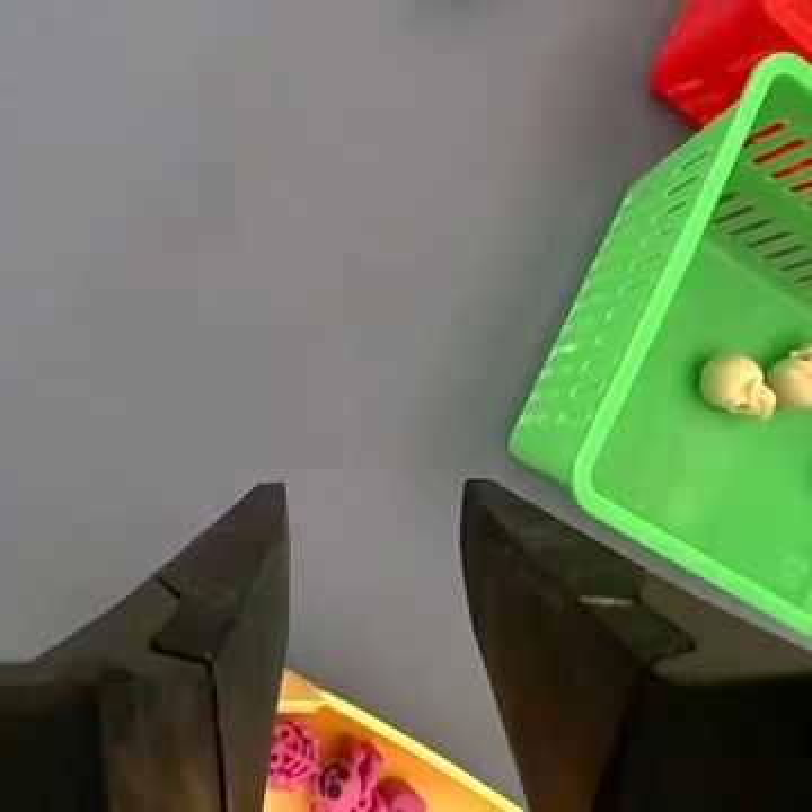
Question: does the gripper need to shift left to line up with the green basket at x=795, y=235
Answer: Nope

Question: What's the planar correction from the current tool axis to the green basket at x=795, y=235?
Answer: It's 12.9 centimeters to the right and 2.9 centimeters up.

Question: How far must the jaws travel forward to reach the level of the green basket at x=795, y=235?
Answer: About 11.4 centimeters along the axis.

